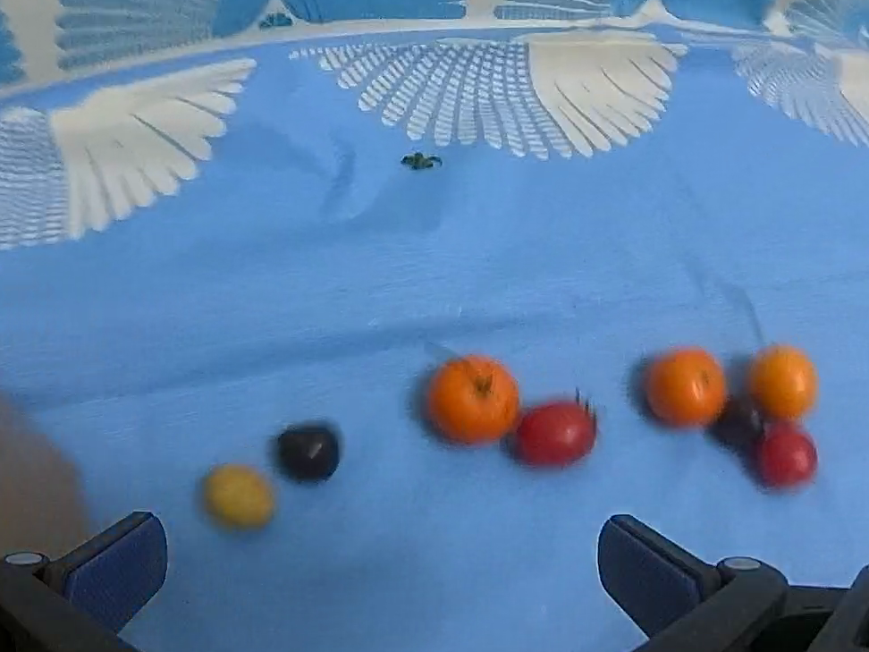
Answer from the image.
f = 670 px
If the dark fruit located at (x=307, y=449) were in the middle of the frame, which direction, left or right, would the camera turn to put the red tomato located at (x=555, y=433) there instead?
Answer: right
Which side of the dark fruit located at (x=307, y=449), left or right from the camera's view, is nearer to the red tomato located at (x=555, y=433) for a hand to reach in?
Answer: right
